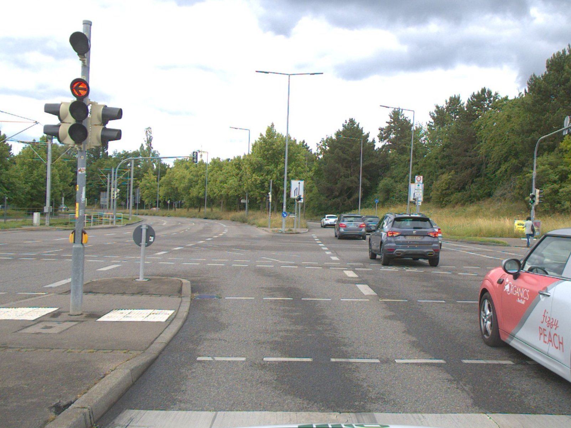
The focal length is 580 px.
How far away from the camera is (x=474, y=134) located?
69.3m

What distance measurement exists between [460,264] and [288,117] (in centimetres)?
2670

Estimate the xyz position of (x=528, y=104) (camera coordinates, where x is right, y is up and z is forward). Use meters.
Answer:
(23.98, 10.29, 55.74)

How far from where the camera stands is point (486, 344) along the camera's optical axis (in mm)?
6748

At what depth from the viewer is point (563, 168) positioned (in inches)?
1880

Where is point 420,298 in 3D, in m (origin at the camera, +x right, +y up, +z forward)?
(2.44, -1.46, 10.32)

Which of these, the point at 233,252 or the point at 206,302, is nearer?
the point at 206,302

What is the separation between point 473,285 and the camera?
12293 mm

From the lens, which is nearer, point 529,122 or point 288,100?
point 288,100

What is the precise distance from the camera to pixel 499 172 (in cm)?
6031

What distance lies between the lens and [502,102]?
220 feet

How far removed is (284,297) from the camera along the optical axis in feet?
33.5

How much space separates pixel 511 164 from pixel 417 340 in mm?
56718

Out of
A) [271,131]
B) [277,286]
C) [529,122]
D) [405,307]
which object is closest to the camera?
[405,307]

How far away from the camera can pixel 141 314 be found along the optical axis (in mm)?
8233

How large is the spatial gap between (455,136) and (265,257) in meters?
57.3

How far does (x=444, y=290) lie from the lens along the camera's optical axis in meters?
11.5

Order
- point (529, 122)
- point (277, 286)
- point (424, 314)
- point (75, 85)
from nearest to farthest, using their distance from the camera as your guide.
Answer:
point (75, 85)
point (424, 314)
point (277, 286)
point (529, 122)

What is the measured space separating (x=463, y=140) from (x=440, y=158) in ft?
22.3

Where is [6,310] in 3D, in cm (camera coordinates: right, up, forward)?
(-405, -133, 858)

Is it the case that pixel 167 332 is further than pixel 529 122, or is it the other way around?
pixel 529 122

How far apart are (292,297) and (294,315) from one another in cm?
171

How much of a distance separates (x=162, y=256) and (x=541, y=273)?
1502 cm
